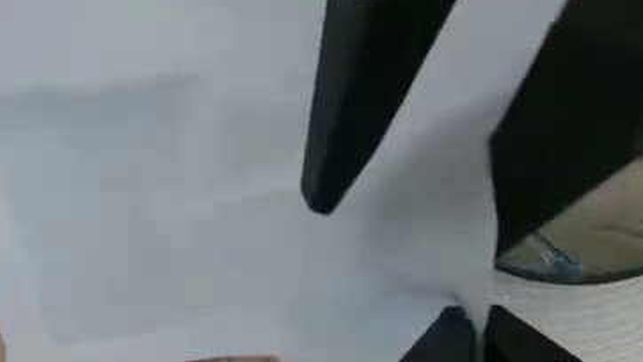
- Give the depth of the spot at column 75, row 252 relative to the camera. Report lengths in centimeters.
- It's roughly 22.2 centimeters from the lens.
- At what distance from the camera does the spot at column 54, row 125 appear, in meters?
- Estimated at 0.225 meters.
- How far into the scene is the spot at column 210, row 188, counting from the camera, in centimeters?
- It's roughly 22.7 centimeters from the lens.
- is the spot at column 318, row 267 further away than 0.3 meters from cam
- no
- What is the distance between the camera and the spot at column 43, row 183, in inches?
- It's 8.8 inches away.
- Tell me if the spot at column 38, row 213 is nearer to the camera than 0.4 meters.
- yes
